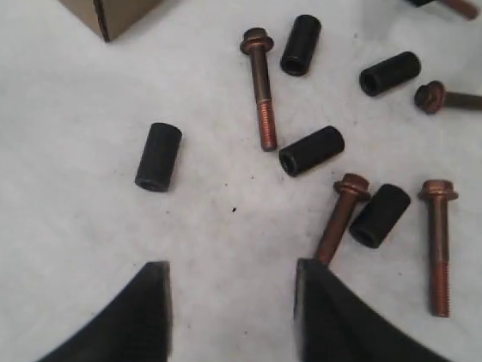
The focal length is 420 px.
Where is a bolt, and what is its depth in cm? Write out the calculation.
Position in the image: (340, 216)
Edges: (314, 252), (361, 176)
Span in pixels = sqrt((361 - 314)^2 + (252 - 176)^2) = 89 px
Real span: about 4.7 cm
Distance = focal length * real span / span in pixels = 420 * 4.7 / 89 = 22.2 cm
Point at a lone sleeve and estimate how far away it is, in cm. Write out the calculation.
Position in the image: (160, 156)
Edges: (150, 190), (168, 123)
Span in pixels = sqrt((168 - 150)^2 + (190 - 123)^2) = 69 px
Real span: about 3.5 cm
Distance = focal length * real span / span in pixels = 420 * 3.5 / 69 = 21.3 cm
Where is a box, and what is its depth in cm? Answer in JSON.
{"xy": [109, 5], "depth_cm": 22.2}
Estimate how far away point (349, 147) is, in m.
0.244
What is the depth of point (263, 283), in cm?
21.6
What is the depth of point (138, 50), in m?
0.246
